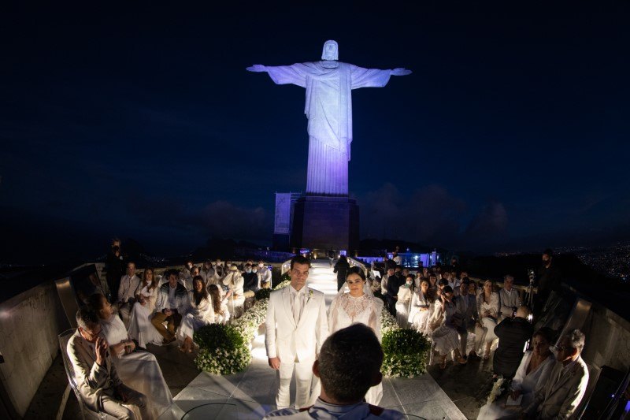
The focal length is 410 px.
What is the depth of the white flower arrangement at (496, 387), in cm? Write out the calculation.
Edges: (498, 376), (490, 403)
True size ≈ 33.1 cm
Apparent size = √((498 − 490)² + (403 − 376)²) = 28 px
Distance = focal length × true size / apparent size = 410 × 33.1 / 28 = 484.7 cm
